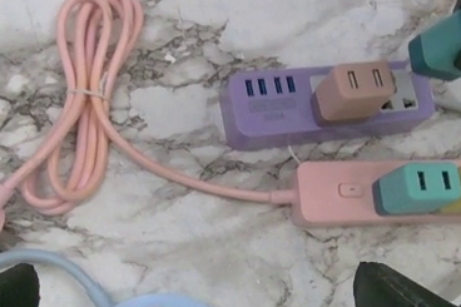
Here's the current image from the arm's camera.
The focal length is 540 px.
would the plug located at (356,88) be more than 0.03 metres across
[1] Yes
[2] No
1
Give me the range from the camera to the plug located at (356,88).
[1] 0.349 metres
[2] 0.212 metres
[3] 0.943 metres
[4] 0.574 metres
1
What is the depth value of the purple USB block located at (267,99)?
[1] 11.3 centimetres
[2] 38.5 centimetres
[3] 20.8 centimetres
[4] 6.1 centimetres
2
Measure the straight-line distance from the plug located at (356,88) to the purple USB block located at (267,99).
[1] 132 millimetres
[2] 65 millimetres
2
